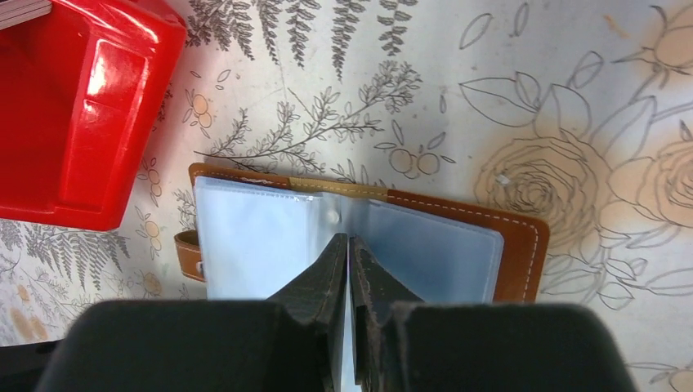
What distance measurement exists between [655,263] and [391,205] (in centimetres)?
8.6

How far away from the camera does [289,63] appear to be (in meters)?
0.144

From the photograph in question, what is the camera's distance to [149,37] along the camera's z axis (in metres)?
0.128

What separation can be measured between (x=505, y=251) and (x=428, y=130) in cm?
5.1

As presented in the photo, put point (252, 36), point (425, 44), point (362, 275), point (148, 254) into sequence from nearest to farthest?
point (362, 275), point (425, 44), point (252, 36), point (148, 254)

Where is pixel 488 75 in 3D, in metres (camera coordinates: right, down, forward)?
(0.045, -0.040, 0.114)

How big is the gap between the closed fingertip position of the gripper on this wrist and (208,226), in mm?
71

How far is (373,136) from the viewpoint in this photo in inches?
5.39

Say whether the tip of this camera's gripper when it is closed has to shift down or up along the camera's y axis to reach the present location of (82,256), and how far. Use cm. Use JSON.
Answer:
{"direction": "down", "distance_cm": 2.5}

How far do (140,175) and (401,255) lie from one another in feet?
0.539

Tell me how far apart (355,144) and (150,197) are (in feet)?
0.463

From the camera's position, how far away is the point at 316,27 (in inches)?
5.30

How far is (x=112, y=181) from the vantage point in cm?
16.6

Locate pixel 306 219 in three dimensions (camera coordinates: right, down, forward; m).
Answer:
(-0.018, 0.008, 0.151)

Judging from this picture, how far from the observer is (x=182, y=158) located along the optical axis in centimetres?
18.8

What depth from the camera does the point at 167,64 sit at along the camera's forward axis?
13.7cm

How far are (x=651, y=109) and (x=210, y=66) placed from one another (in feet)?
0.547

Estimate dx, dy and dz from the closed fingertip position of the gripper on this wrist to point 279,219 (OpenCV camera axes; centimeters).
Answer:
(-3.0, -1.0, 0.7)

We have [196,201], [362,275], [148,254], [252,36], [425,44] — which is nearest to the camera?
[362,275]

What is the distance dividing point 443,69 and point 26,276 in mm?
414

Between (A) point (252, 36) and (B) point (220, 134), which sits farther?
(B) point (220, 134)

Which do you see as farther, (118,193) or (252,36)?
(118,193)

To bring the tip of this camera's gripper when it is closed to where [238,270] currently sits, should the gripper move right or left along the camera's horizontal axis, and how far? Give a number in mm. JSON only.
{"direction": "left", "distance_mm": 54}

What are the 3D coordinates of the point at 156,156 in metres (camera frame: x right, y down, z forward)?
(-0.109, -0.025, 0.198)

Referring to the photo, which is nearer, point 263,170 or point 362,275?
point 362,275

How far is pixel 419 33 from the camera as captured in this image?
119 millimetres

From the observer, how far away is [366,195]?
0.143 m
